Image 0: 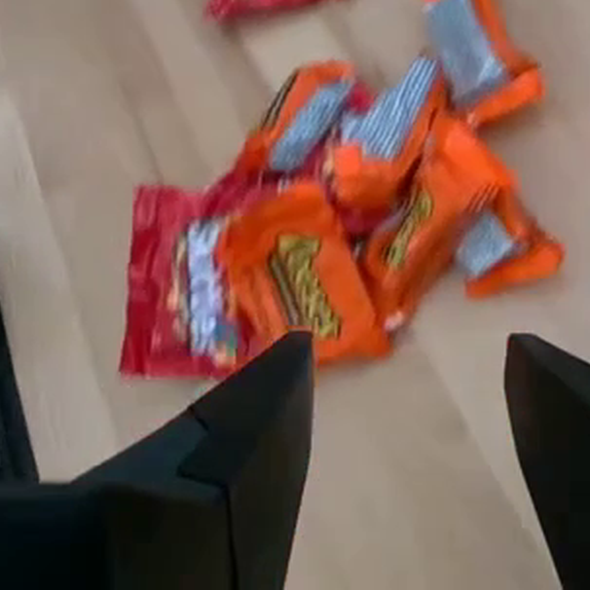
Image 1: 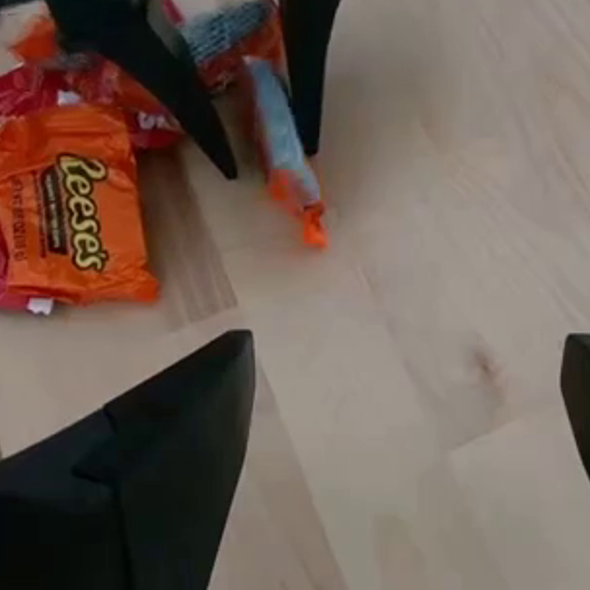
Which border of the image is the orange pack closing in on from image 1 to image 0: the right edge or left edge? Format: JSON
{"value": "right edge"}
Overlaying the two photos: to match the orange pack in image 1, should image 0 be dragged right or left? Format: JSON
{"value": "left"}
